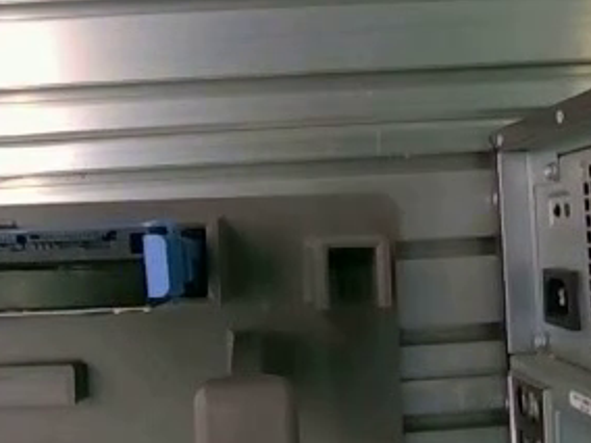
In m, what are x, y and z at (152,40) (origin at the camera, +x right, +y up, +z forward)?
(-0.065, 0.083, 0.376)

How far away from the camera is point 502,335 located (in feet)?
1.254

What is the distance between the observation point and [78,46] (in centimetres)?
37.4

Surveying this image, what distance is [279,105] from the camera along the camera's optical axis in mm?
378

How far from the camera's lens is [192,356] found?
36.6 cm

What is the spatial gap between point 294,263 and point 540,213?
0.110 meters

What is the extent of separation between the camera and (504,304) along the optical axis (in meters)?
0.374

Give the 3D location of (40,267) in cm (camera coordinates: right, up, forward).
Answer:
(-6.8, -1.2, 21.8)

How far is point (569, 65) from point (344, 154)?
11.4cm

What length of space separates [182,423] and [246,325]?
0.052m

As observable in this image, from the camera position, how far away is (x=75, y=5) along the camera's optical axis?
0.374 metres

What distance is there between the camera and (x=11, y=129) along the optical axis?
0.372 meters

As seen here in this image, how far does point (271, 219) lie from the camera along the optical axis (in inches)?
14.64

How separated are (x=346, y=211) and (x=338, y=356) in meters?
0.066

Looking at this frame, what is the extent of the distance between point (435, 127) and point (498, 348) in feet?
0.347

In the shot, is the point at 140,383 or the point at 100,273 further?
the point at 140,383

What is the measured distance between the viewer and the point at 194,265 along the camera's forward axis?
1.041 feet

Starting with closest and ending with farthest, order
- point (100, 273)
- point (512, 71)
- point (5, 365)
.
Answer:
point (100, 273), point (5, 365), point (512, 71)

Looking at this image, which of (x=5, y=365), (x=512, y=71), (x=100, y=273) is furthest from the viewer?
(x=512, y=71)

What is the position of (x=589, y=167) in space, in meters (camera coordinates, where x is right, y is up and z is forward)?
(0.111, 0.020, 0.312)

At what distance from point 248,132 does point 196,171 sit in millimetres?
30

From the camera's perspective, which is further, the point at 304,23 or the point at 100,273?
the point at 304,23
